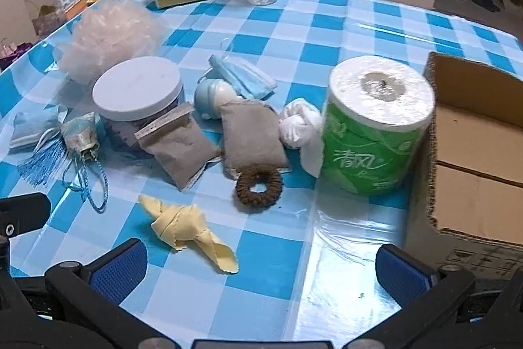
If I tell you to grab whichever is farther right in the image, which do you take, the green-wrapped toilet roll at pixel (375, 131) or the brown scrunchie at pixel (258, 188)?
the green-wrapped toilet roll
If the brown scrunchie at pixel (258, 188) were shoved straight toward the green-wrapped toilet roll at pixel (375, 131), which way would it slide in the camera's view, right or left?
right
